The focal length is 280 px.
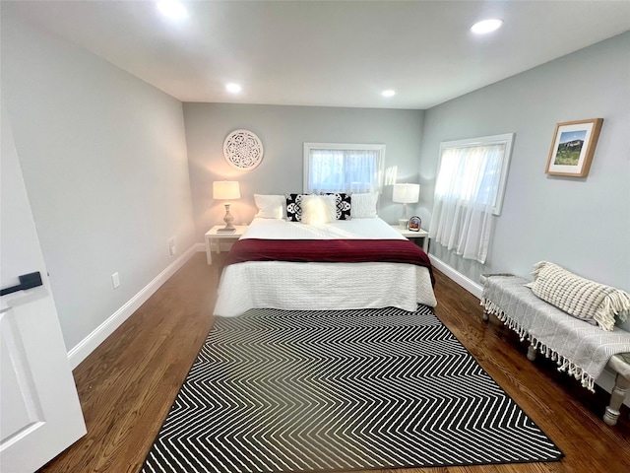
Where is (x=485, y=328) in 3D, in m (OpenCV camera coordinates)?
(1.54, 0.83, 2.52)

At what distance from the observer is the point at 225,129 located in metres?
4.05

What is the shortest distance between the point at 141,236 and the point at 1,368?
72.7 inches

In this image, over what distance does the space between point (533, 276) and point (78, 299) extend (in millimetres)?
3559

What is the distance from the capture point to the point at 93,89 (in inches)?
85.2

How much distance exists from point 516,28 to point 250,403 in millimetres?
2765

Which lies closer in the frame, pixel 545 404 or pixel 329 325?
pixel 545 404

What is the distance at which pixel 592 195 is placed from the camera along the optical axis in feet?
6.25

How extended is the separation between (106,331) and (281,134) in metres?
3.18

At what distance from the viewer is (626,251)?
1710 millimetres

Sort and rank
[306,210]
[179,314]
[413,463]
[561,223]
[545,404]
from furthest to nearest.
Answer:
[306,210] > [179,314] > [561,223] > [545,404] > [413,463]

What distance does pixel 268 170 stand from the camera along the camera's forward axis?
4250mm

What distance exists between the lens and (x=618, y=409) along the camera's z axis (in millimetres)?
1543

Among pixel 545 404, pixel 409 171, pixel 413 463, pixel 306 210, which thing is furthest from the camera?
pixel 409 171

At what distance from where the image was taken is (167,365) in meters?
2.01

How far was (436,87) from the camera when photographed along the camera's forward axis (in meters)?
2.96

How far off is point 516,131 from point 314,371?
8.93ft

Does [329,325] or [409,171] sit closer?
[329,325]

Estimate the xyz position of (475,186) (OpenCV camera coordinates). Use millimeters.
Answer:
(1758, -543, 3049)

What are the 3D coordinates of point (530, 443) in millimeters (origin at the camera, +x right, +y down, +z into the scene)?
(1138, 1096, 1477)

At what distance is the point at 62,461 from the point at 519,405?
2.50m

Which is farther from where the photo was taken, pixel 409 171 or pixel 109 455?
pixel 409 171

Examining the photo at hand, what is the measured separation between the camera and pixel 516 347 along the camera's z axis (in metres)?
2.26
